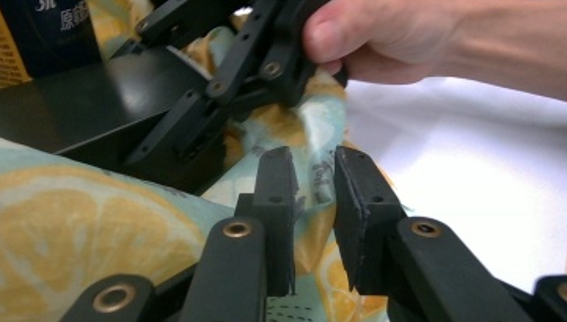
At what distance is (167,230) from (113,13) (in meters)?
0.166

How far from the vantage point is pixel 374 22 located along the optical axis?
0.497 ft

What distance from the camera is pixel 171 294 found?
6.2 centimetres

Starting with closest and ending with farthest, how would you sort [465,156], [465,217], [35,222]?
1. [35,222]
2. [465,217]
3. [465,156]

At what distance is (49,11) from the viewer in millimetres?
133

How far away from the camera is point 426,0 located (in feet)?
0.571

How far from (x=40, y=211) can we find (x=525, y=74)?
0.268 metres

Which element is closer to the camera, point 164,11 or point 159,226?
point 159,226

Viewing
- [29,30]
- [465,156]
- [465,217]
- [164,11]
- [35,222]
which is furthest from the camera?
[465,156]

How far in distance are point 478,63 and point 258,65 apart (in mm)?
157

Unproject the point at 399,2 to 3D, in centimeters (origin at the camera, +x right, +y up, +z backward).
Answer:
(5.5, 7.5, -16.0)

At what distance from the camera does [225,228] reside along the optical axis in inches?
2.70

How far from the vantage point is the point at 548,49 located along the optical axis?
0.697 ft

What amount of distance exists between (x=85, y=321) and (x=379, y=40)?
6.30 inches

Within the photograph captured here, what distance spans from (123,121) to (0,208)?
68 millimetres

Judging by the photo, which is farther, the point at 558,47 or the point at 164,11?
the point at 558,47

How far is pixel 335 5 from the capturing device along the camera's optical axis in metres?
0.145

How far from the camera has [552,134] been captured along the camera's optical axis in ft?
0.895

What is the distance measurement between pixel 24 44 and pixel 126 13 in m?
0.068

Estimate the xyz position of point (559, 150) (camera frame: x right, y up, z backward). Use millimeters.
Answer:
(211, 8, -260)

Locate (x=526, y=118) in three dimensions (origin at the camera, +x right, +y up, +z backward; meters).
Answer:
(0.202, 0.035, -0.282)

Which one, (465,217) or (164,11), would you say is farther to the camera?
(465,217)

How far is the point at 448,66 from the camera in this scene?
0.717 feet
